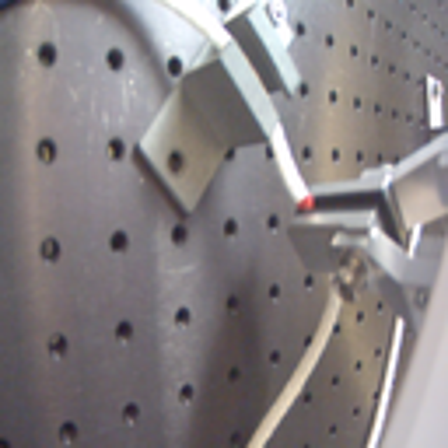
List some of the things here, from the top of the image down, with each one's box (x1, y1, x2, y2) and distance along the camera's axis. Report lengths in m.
1. gray metal bracket: [228, 4, 301, 98], 0.123 m
2. gray metal bracket: [140, 42, 280, 214], 0.130 m

